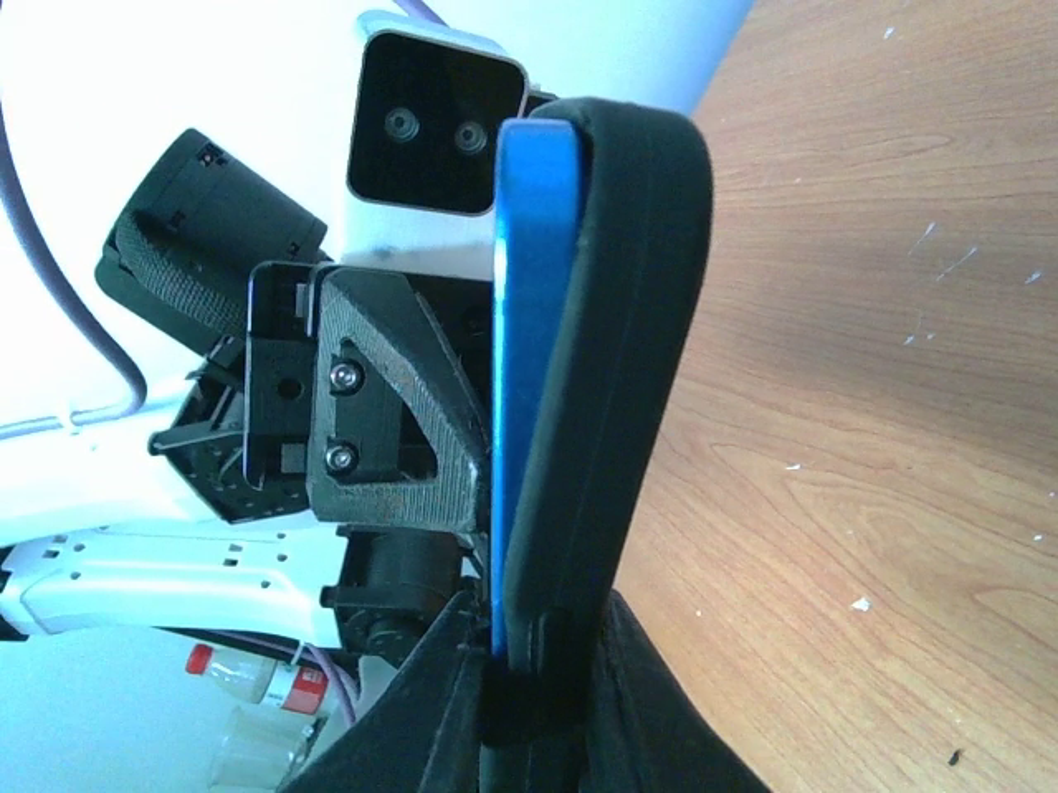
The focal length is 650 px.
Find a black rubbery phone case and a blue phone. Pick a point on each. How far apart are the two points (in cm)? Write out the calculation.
Black rubbery phone case: at (648, 174), depth ≈ 5.7 cm
Blue phone: at (538, 161), depth ≈ 5.9 cm
Gap across the image ≈ 1.0 cm
Depth gap = 5.9 - 5.7 = 0.2 cm
Distance = √(gap across the image² + depth gap²) = √(1.0² + 0.2²) = 1.0 cm
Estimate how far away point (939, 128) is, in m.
0.35
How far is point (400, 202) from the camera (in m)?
0.17
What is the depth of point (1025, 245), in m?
0.28
